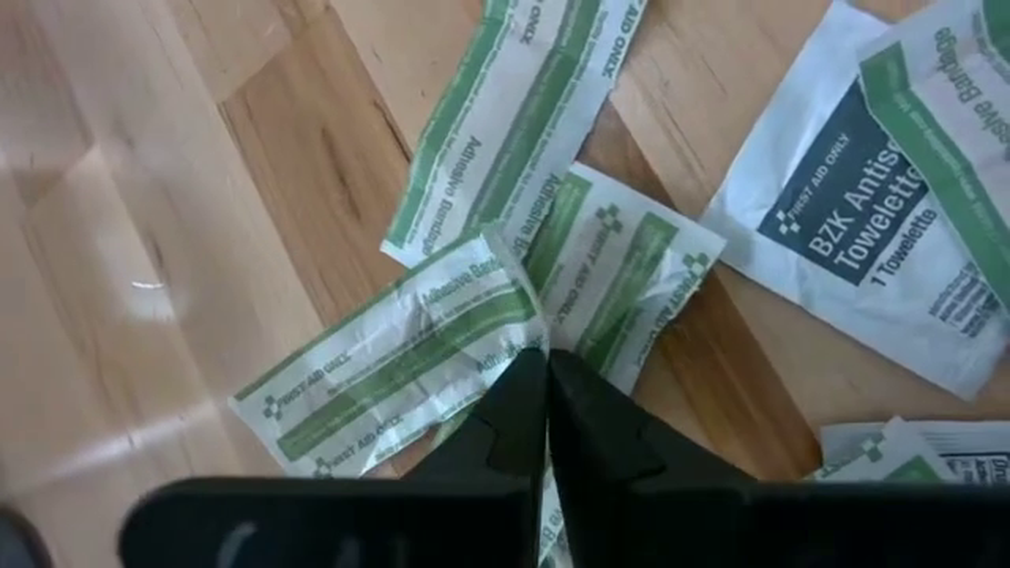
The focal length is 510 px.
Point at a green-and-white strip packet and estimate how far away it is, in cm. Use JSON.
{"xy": [387, 362], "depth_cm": 12.3}
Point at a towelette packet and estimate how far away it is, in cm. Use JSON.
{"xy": [854, 221], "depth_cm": 9.1}
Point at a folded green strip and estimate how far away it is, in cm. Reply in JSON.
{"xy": [620, 264], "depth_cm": 10.3}
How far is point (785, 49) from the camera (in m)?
0.095
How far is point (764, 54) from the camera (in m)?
0.096
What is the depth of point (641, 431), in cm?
6.9
